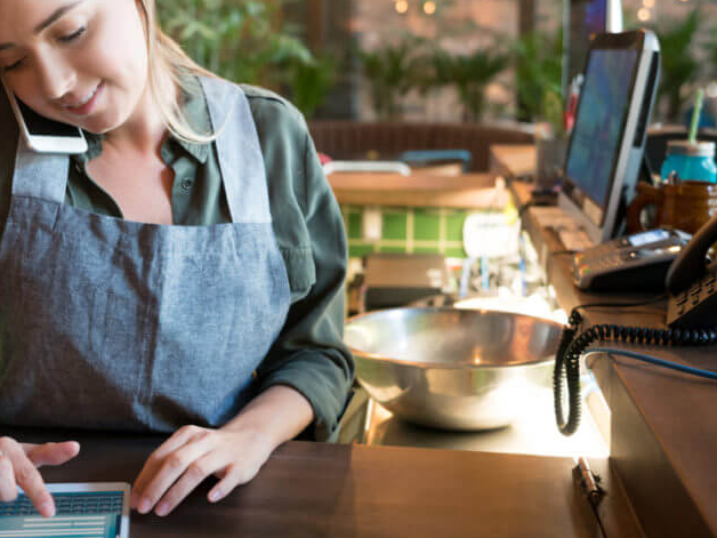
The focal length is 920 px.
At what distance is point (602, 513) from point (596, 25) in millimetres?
1647

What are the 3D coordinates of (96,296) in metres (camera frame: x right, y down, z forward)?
(-0.32, 0.03, 1.13)

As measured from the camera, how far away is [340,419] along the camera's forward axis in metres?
1.32

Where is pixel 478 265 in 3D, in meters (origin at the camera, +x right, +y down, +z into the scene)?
(0.30, -0.01, 2.31)

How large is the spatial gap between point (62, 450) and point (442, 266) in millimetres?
1620

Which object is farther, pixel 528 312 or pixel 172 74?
pixel 528 312

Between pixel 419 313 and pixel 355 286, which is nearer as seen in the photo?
pixel 419 313

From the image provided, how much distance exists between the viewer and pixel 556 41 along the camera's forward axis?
18.9 ft

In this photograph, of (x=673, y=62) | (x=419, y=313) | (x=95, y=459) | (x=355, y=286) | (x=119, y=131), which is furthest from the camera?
(x=673, y=62)

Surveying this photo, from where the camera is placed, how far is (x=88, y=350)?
1.13 meters

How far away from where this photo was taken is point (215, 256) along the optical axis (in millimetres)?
1150

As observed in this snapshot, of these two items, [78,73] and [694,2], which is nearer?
[78,73]

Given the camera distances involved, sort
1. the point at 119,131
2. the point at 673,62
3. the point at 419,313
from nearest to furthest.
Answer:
1. the point at 119,131
2. the point at 419,313
3. the point at 673,62

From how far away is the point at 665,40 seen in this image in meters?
6.17

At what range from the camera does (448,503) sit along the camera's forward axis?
0.91 meters

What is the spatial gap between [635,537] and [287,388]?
47 cm

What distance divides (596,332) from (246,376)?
46cm

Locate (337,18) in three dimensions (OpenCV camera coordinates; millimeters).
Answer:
(-172, -2037, 7384)

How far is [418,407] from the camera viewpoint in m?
1.33

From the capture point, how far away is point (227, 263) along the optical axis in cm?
116

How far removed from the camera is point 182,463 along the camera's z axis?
91 cm

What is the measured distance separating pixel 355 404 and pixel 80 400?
0.53 m

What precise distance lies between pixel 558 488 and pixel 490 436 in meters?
0.40
